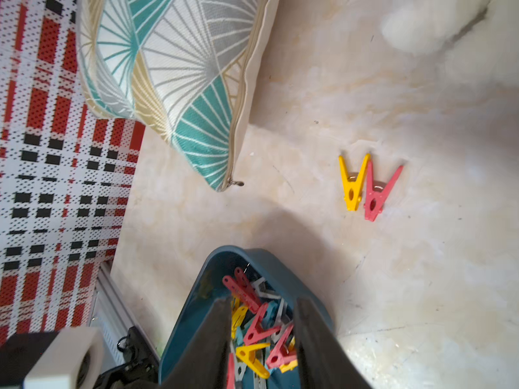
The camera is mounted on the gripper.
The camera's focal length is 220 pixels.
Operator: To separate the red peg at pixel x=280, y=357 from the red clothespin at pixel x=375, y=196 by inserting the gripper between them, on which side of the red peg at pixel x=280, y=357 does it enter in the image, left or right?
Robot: right
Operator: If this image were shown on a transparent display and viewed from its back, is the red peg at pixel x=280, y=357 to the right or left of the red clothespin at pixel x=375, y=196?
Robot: right
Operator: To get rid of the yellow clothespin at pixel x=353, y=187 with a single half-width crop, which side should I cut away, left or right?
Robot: right
